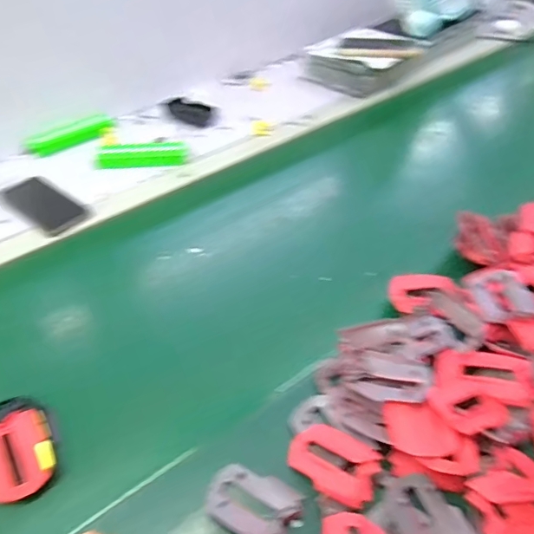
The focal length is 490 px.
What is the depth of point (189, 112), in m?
0.941
